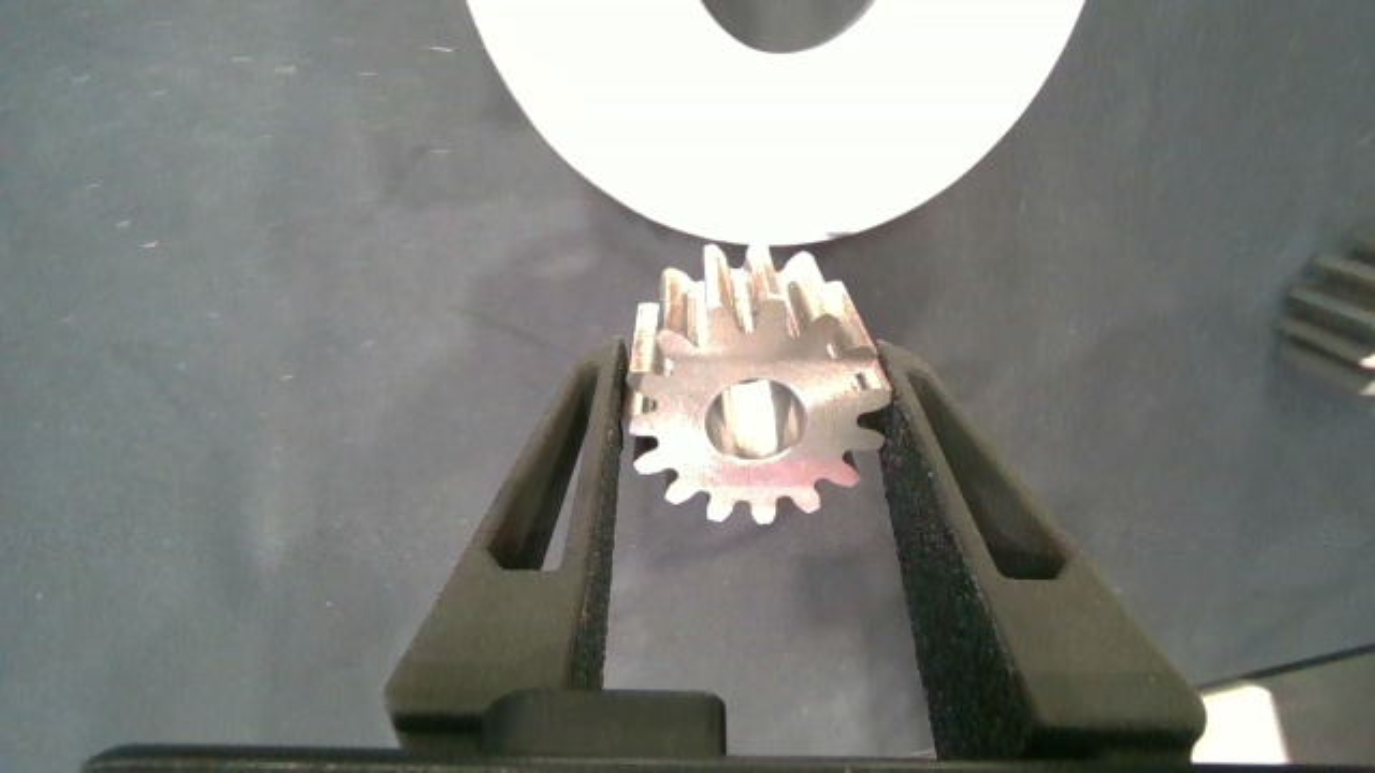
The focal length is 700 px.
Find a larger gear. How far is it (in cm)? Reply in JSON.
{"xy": [757, 374], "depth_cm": 10.5}
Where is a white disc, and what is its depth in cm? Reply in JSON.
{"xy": [765, 149], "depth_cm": 17.3}
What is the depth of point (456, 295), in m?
0.187
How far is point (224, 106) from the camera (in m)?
0.162
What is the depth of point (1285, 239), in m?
0.205
